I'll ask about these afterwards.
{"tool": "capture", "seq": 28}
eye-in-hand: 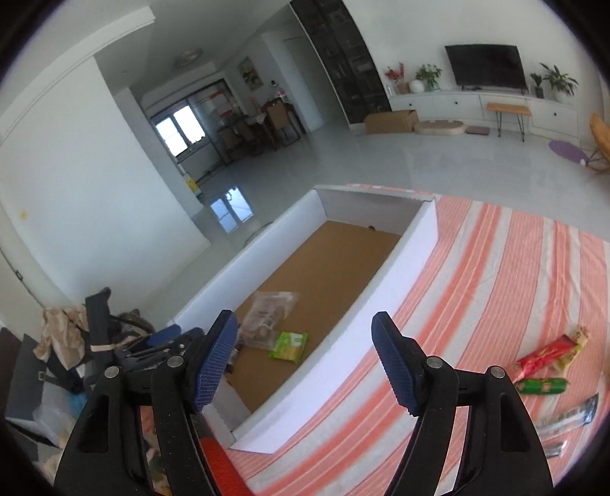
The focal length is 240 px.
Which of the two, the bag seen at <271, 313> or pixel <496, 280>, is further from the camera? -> bag seen at <271, 313>
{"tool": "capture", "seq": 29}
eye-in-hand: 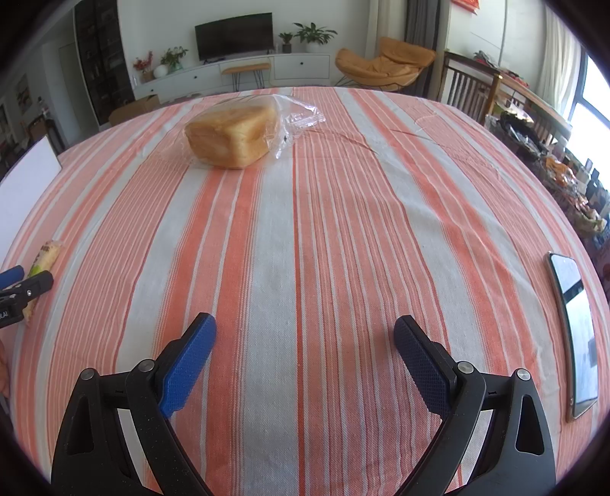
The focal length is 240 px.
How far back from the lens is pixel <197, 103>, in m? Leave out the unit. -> 0.36
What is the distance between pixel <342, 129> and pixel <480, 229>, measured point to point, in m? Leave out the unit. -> 0.19
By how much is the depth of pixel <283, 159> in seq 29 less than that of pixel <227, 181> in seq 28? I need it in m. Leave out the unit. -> 3.45
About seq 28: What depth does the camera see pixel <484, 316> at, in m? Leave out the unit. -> 0.25
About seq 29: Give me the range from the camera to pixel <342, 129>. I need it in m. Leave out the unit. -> 0.25
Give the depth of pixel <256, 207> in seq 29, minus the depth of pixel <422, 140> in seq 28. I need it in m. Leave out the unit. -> -1.79
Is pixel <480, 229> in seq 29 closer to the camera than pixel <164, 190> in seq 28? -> Yes
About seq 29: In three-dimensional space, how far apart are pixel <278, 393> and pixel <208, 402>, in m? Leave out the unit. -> 0.03
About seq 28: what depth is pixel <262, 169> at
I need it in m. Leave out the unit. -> 3.27
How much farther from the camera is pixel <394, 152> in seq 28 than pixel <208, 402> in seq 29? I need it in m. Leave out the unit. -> 1.92
